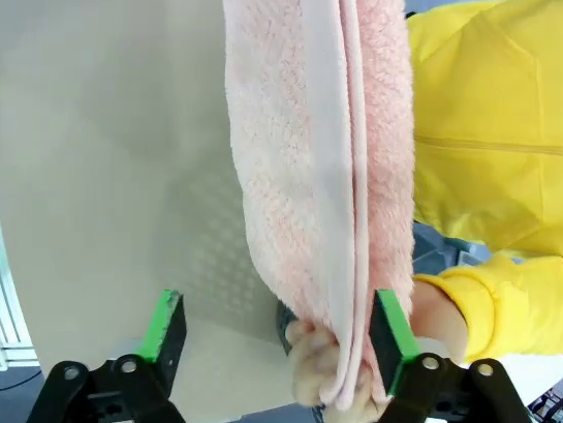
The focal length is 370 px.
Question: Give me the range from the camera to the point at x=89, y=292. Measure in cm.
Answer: approximately 47.5 centimeters

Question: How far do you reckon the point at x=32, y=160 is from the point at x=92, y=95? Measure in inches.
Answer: approximately 4.6 inches

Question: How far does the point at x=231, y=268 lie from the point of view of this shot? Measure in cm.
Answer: approximately 53.9 centimeters

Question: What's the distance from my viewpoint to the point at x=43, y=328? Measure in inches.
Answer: approximately 18.1 inches

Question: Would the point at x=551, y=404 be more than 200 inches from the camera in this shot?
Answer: nope

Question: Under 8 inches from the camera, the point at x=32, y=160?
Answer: nope

